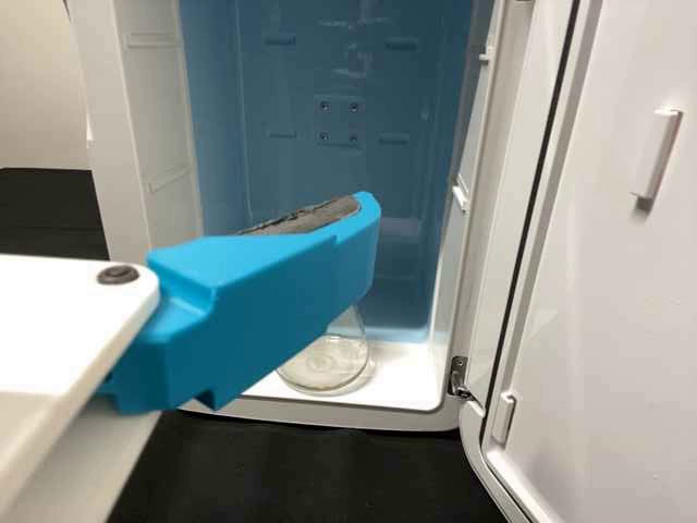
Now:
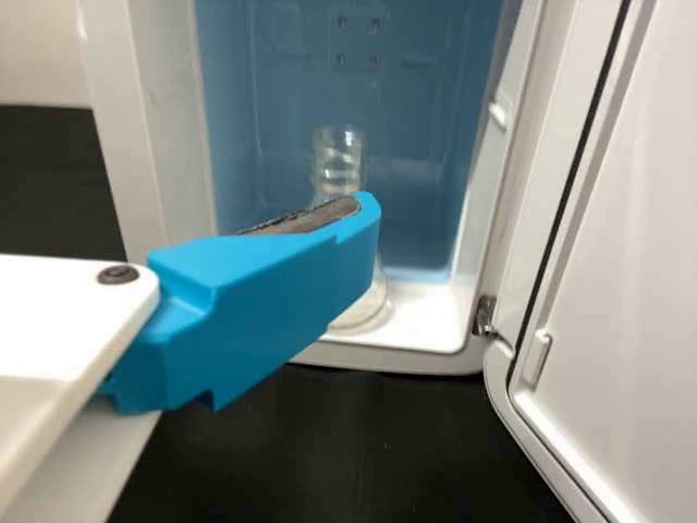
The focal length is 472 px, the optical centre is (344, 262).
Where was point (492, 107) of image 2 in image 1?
[455, 188]
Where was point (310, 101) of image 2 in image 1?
[297, 173]
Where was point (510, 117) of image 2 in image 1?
[467, 201]
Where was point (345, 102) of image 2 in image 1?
[329, 174]
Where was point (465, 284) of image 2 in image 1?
[442, 341]
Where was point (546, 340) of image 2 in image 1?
[510, 401]
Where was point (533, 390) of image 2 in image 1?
[502, 448]
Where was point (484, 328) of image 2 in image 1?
[457, 388]
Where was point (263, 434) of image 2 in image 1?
[249, 496]
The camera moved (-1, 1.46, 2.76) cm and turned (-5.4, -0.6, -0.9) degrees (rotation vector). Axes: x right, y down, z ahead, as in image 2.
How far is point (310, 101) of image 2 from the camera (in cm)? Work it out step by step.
Match in image 1: (297, 173)
Lens distortion: small
Without the rotation = (297, 173) rotated by (5.4, 0.6, 0.9) degrees = (303, 125)
Parallax in y = 125 − 101 = 24 px
Pixels from centre = 125 − 262 = -137 px
Depth = (focal length × move down − pixels from centre × move ahead) ÷ parallax = (472 × 1.46 − (-137) × 2.76) ÷ 24 = (689.12 − (-378.12)) ÷ 24 = 1067.24 ÷ 24 = 44.5 cm
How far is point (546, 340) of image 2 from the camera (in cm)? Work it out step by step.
Match in image 1: (510, 401)
Lens distortion: small
Without the rotation = (510, 401) rotated by (5.4, 0.6, 0.9) degrees = (510, 357)
Parallax in x = 510 − 546 = -36 px
Pixels from centre = 510 − 344 = 166 px
Depth = (focal length × move right − pixels from centre × move ahead) ÷ parallax = (472 × (-1) − 166 × 2.76) ÷ (-36) = (-472 − 458.16) ÷ (-36) = -930.16 ÷ (-36) = 25.8 cm
